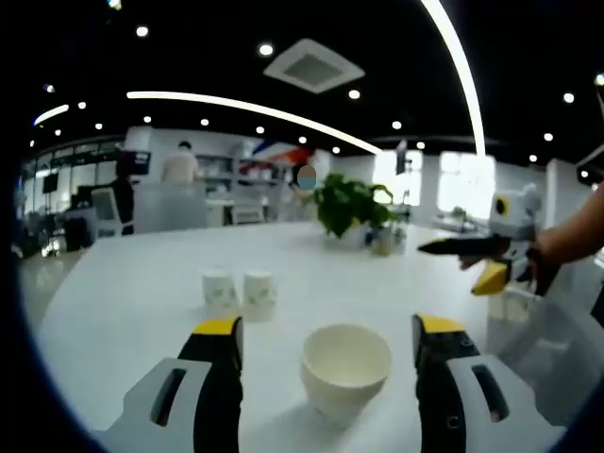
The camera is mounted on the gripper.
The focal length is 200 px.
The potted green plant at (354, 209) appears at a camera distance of 29.0 in.
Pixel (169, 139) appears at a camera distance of 134.3 in.
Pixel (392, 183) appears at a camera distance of 228.8 in.
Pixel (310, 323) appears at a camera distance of 12.8 in.
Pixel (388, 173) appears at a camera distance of 230.9 in.
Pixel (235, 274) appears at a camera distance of 19.0 in.
